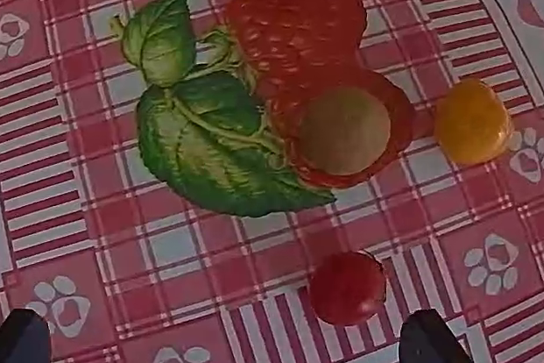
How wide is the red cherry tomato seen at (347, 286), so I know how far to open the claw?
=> The red cherry tomato seen at (347, 286): about 2.1 cm.
